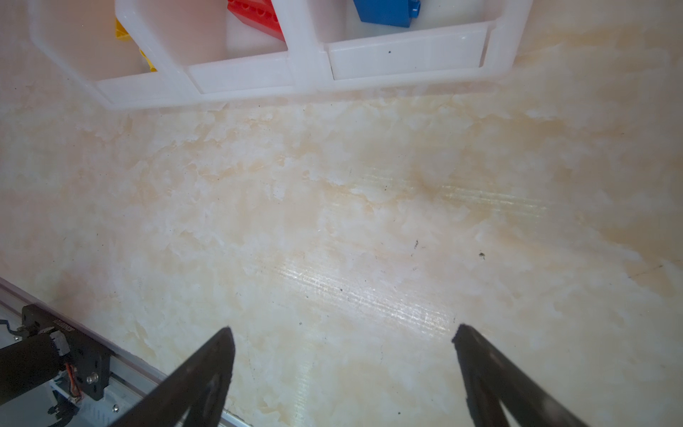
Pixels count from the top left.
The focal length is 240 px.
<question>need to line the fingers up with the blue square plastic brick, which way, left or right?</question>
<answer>right</answer>
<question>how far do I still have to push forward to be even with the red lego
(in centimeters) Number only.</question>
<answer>18.5</answer>
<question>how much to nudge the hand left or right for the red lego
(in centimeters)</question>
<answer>7.2 to the left</answer>
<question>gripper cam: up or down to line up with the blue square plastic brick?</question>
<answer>up</answer>
